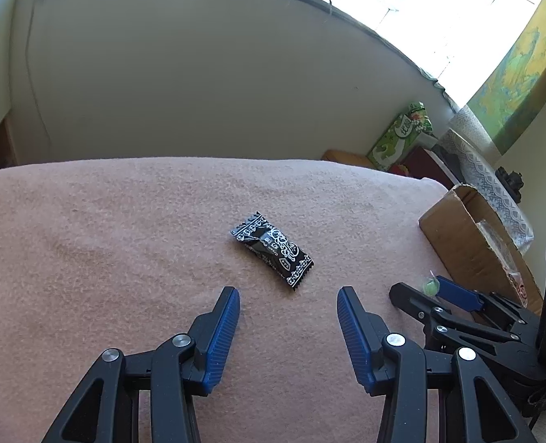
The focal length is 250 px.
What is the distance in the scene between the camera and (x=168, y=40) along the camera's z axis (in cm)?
35.8

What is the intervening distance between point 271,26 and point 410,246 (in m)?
0.501

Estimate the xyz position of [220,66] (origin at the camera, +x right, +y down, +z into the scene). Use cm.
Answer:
(-11.7, -33.2, 45.5)

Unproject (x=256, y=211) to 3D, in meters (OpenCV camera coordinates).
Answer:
(-0.011, -0.007, 0.167)

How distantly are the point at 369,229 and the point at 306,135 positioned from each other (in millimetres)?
594

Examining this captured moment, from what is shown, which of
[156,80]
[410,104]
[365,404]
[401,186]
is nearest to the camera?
[365,404]

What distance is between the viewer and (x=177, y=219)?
5.63 inches

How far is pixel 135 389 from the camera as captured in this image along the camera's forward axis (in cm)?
6.2

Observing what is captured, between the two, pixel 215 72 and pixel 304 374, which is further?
pixel 215 72

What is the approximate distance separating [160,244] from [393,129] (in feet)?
3.069

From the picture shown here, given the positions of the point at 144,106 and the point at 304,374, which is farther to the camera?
the point at 144,106

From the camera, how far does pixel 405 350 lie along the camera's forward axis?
0.216ft

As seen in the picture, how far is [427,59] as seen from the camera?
4.579ft

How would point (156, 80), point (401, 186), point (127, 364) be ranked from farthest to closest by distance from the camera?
point (156, 80) > point (401, 186) > point (127, 364)

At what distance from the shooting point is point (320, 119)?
701 millimetres

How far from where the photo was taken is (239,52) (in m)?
0.441

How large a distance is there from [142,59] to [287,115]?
409 millimetres

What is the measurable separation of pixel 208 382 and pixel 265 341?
0.190ft

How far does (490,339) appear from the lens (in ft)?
0.294

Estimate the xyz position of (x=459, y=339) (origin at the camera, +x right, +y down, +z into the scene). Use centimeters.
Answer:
(9.8, 6.3, 9.4)

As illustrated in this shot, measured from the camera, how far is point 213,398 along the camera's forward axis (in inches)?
3.55

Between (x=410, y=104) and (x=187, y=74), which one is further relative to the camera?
(x=410, y=104)

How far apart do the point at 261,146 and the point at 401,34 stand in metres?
1.479
